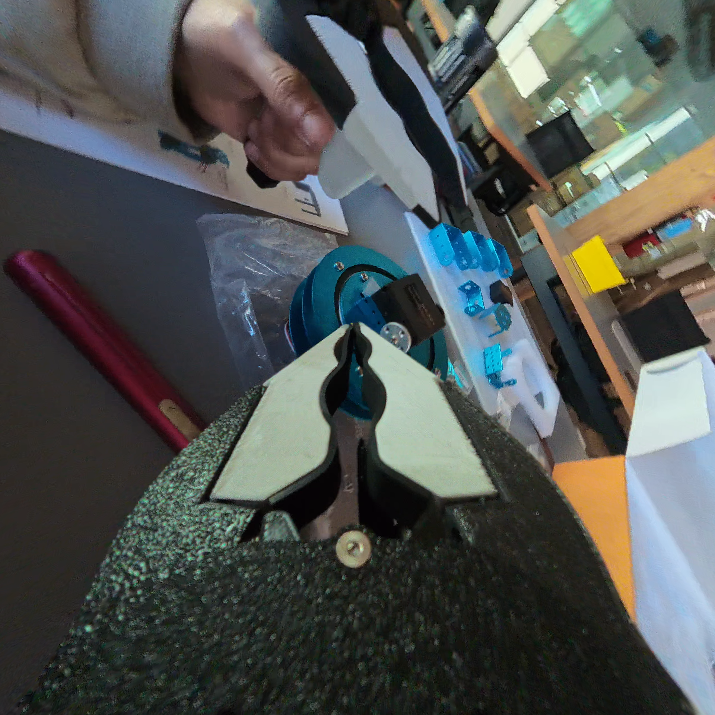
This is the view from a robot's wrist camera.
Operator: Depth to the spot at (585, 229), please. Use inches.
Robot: 83.7 in
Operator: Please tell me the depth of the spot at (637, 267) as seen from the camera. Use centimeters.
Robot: 335.0 cm
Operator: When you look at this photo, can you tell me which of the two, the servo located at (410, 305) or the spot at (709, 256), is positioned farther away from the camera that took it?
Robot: the spot at (709, 256)
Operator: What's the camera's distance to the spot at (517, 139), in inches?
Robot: 60.9 in
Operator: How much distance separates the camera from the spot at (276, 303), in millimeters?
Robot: 241 mm
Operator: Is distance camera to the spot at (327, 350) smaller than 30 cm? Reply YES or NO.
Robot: YES
